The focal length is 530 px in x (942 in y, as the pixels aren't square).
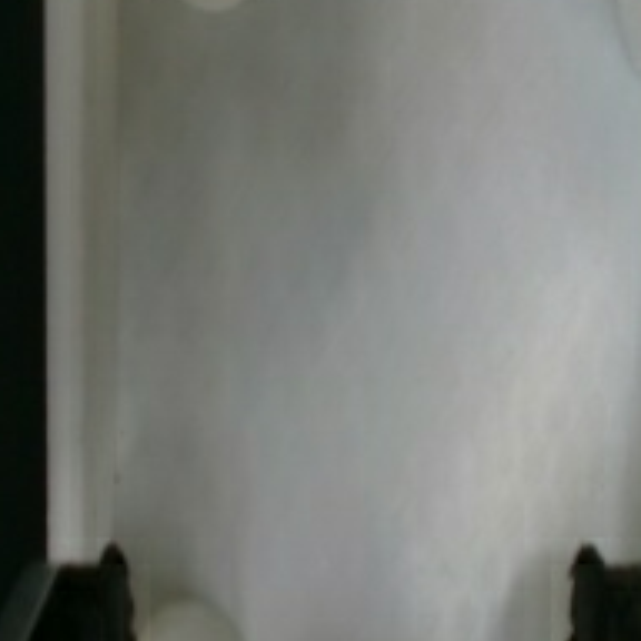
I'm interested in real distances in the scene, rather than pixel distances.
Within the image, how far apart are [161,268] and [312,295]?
3.8cm

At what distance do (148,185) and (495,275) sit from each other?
3.53 inches

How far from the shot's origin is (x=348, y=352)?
0.452 ft

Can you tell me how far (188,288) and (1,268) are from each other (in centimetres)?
4.4

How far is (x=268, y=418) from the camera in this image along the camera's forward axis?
0.138 meters

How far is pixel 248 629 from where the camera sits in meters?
0.143

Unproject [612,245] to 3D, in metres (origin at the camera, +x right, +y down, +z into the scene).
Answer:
(0.078, -0.011, 0.143)

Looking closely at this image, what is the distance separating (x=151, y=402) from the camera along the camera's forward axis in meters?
0.134

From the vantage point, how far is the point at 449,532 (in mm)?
145

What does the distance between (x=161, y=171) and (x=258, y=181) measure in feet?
0.077

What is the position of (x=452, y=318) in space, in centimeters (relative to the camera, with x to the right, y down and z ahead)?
(3.5, 0.0, 13.9)

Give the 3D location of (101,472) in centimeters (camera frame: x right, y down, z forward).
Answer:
(-5.6, 2.2, 13.4)

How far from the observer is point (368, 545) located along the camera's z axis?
0.143 meters

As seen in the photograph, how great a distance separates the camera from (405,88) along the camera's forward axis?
0.435 ft

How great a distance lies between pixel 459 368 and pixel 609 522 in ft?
0.171

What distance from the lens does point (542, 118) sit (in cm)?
13.7

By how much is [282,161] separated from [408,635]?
0.081 metres

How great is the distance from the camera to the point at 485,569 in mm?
147
